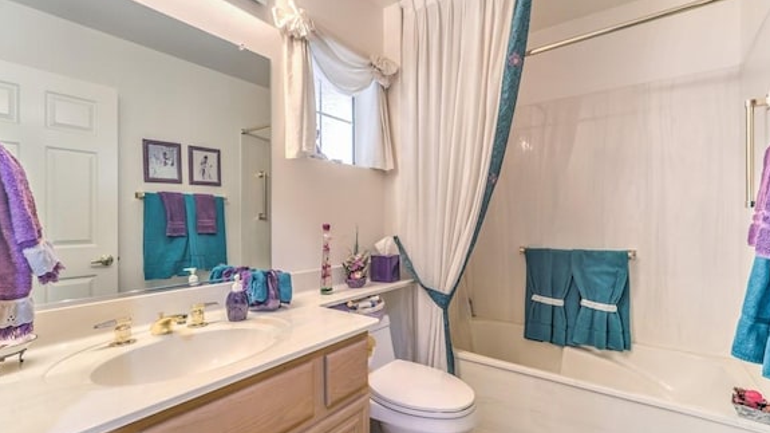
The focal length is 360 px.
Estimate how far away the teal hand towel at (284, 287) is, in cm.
136.4
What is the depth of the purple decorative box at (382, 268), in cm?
194.6
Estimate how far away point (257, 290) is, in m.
1.291
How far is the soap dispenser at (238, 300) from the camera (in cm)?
121.9
